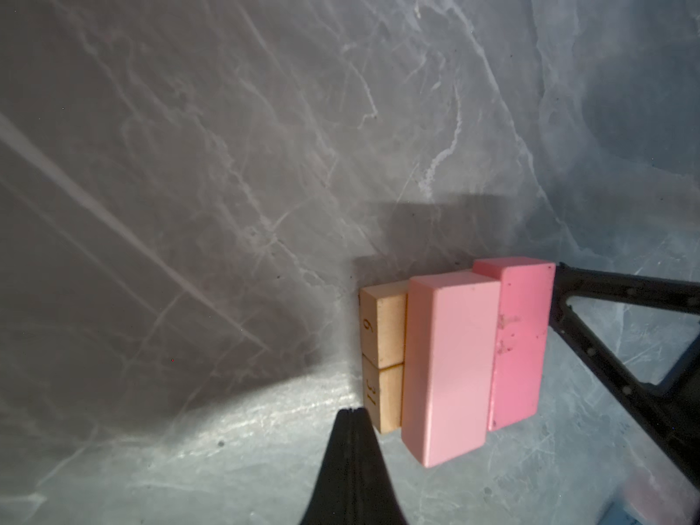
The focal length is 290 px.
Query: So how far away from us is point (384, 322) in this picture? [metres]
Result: roughly 0.104 metres
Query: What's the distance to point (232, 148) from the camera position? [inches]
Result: roughly 3.5 inches
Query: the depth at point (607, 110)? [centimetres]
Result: roughly 15.7 centimetres
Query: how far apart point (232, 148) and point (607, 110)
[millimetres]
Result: roughly 193 millimetres
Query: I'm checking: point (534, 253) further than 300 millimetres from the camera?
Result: no
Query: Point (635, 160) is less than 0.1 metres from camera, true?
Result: no
